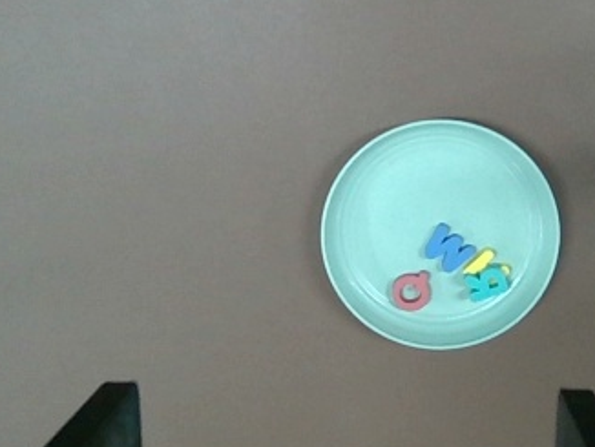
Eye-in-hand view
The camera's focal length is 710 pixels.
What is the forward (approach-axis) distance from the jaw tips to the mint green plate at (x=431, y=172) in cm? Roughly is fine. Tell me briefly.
44 centimetres along the approach axis.
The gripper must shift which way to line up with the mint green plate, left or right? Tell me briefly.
Pretty sure it's right.
